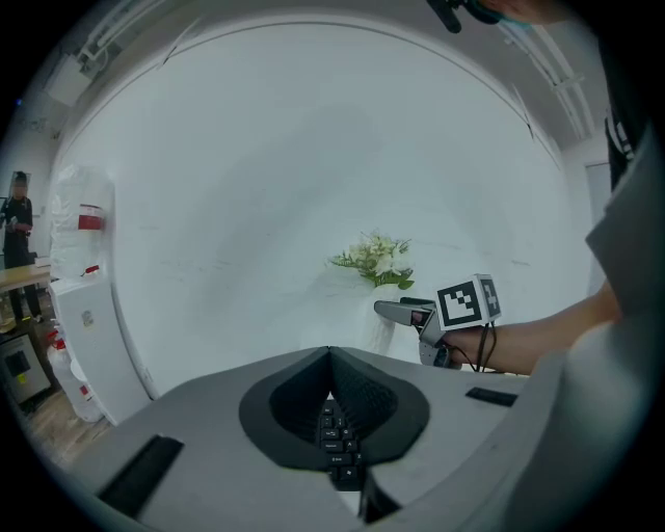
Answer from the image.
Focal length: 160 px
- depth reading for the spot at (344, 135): 39.1 cm
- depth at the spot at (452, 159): 43.0 cm
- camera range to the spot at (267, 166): 38.2 cm
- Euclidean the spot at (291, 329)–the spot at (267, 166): 47.8 cm
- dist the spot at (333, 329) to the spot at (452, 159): 73.3 cm
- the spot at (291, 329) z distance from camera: 43.5 cm
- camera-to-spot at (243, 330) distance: 42.2 cm
